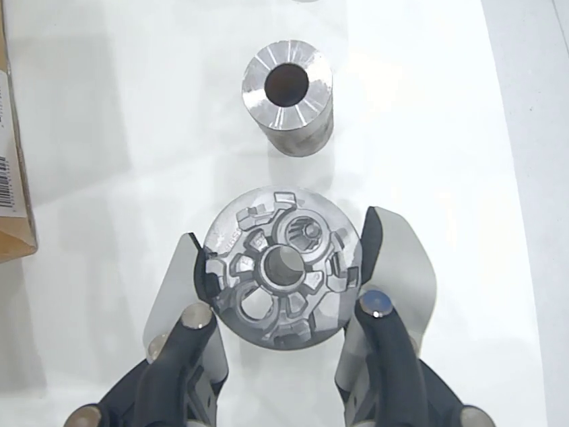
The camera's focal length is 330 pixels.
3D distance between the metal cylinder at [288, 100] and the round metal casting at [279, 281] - 7.6 cm
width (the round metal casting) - 5.2 cm
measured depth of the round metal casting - 10.8 cm
